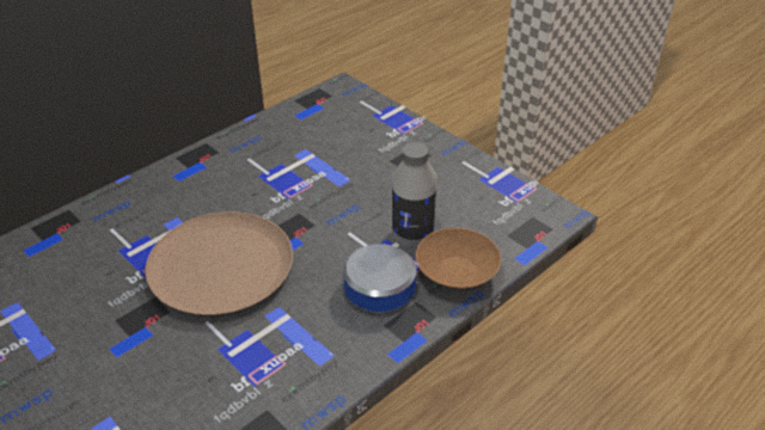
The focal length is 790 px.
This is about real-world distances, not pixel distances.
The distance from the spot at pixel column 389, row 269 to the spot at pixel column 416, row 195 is 94 mm.
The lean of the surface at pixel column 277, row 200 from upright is 90 deg.
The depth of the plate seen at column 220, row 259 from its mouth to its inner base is 11 mm.
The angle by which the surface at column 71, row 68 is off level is 90 deg.
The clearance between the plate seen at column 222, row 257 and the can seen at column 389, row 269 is 65 mm.
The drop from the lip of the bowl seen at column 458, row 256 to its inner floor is 24 mm.
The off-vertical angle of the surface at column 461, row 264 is 89 deg.
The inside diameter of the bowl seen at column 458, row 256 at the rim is 98 mm.
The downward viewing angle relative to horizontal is 41 deg.
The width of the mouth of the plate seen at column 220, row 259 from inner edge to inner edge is 172 mm.
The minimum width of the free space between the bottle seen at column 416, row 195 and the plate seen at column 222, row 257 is 128 mm.
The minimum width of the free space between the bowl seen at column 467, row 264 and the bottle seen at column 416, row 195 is 7 mm.
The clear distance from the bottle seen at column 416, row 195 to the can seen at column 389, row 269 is 33 mm.
